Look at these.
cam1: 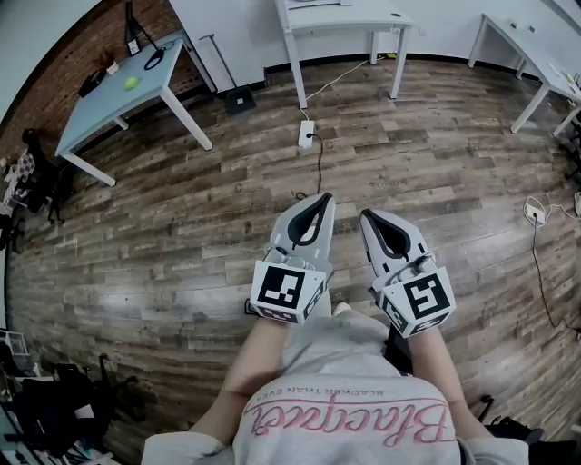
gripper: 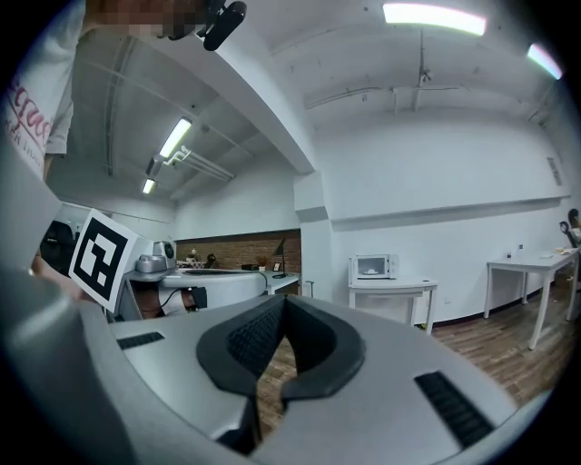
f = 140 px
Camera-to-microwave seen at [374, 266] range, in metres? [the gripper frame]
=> 1.30 m.
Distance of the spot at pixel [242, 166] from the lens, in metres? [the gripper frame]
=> 2.89 m.
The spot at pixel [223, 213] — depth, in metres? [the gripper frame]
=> 2.93 m.
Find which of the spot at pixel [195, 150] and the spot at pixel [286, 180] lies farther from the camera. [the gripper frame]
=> The spot at pixel [195, 150].
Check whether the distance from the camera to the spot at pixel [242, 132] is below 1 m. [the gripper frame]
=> No.
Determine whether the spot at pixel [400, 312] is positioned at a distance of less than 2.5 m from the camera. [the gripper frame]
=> Yes.
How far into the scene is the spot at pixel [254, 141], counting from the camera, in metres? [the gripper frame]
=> 2.37 m.
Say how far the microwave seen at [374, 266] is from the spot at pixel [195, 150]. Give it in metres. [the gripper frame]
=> 3.94 m.
